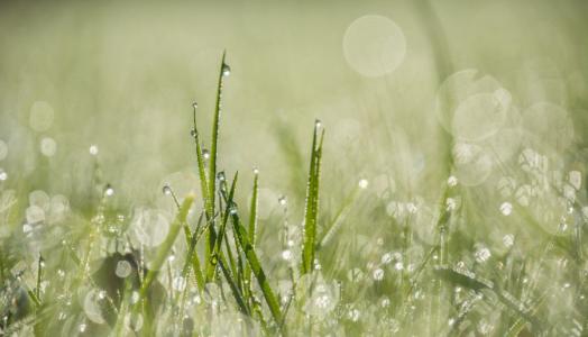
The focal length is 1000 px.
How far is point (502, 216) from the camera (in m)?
0.33
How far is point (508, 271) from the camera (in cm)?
27.3
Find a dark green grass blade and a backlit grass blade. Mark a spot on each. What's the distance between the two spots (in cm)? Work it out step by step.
Dark green grass blade: at (214, 142), depth ≈ 26.3 cm
Backlit grass blade: at (312, 202), depth ≈ 25.3 cm
Offset in the image plane ≈ 3.0 cm
Depth offset = 26.3 - 25.3 = 1.0 cm
Straight-line distance = √(offset in the image plane² + depth offset²) = √(3.0² + 1.0²) = 3.2 cm
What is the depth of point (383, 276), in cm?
27.8
